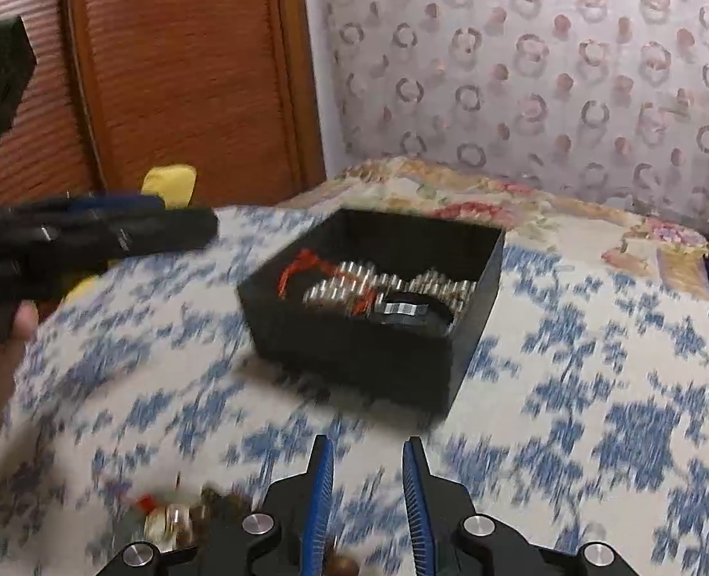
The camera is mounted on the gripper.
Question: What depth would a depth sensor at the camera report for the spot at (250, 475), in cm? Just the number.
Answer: 17.7

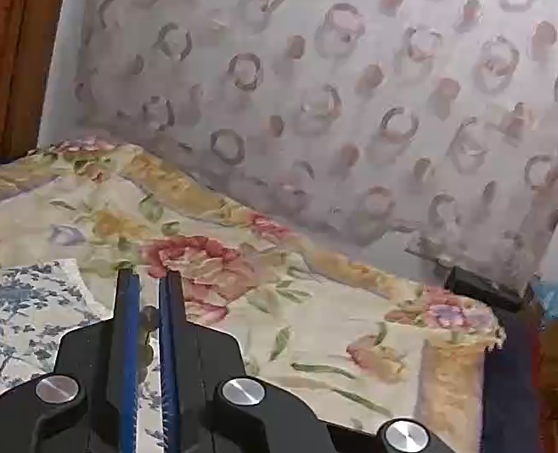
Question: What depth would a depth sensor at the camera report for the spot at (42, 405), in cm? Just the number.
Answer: 7.3

